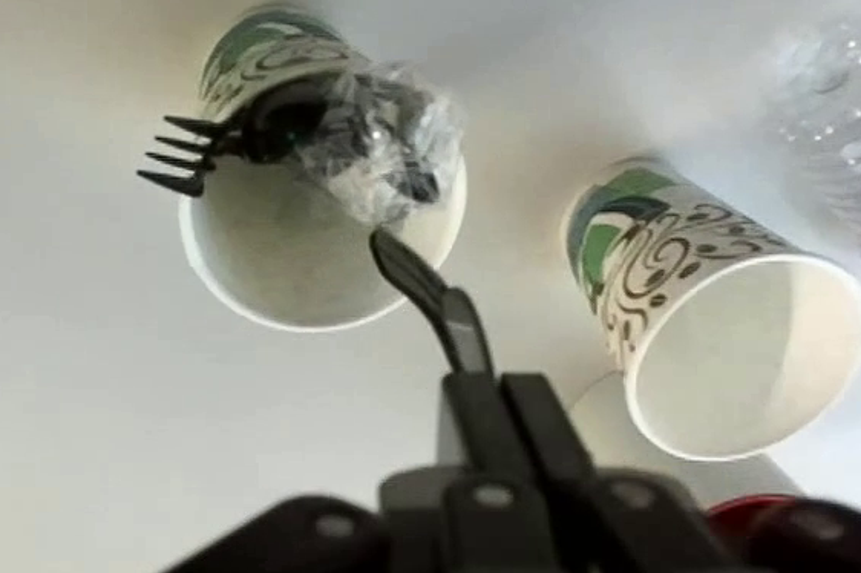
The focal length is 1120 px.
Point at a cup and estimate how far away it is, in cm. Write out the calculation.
Location: (733, 314)
Edges: (567, 253), (832, 403)
Apparent size = √((832 − 567)² + (403 − 253)²) = 305 px
True size ≈ 11.5 cm
Distance = focal length × true size ÷ apparent size = 1120 × 11.5 ÷ 305 = 42.2 cm
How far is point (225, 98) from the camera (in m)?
0.34
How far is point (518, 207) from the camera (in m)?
0.48
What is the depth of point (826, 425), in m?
0.57
